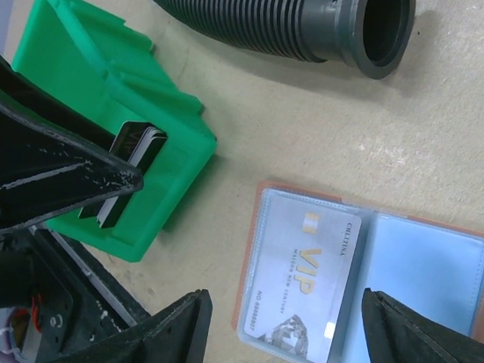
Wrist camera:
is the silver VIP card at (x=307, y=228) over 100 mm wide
nope
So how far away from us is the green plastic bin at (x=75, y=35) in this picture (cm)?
26.0
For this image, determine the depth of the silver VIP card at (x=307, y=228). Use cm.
21.5
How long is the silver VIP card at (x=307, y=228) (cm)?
8.8
